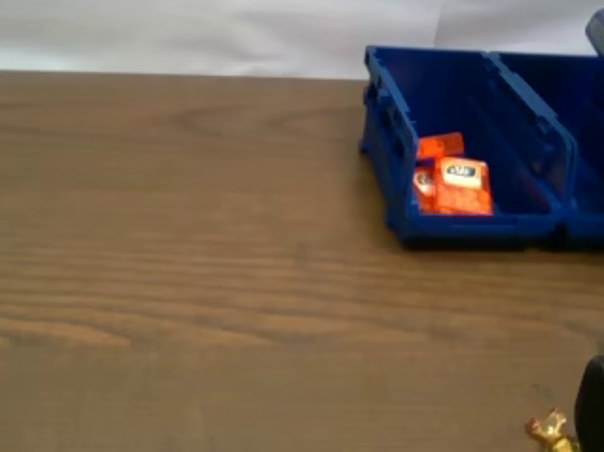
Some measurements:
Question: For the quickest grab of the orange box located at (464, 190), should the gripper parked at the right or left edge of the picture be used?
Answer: right

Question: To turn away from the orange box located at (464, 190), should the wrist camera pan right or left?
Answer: left

